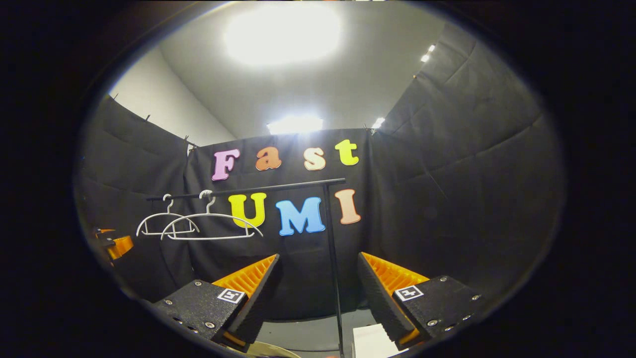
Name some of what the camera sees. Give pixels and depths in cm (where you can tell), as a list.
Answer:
- white sheet (372, 342)
- rail (278, 187): 45.6 cm

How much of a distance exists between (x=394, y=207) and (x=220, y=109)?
2945 mm

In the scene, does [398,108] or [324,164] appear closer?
[398,108]

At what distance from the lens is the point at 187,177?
1119mm

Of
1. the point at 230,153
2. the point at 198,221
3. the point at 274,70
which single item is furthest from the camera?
the point at 274,70

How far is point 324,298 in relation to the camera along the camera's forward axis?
1.042m

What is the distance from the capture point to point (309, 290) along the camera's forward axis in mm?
1043

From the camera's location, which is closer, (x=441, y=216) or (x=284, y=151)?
(x=441, y=216)

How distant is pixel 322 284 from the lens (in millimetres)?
1066

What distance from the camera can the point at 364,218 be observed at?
3.884 ft

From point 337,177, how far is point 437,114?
0.918 meters

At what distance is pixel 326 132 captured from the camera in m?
1.416

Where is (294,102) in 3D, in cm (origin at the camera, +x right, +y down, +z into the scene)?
(-40.7, -156.6, 241.2)

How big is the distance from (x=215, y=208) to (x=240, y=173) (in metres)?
0.400

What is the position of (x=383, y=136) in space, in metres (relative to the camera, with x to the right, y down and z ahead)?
(0.523, -0.417, 1.170)

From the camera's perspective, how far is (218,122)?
245.8cm

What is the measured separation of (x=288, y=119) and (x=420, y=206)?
2.930 metres

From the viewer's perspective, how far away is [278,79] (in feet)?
5.859
